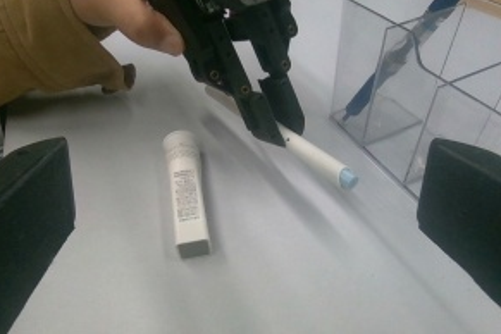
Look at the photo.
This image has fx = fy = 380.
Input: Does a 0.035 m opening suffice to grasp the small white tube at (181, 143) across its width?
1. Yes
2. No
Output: 1
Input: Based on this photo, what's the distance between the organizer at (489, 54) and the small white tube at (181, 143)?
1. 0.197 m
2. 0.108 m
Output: 1
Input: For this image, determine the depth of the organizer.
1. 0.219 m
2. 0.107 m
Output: 1
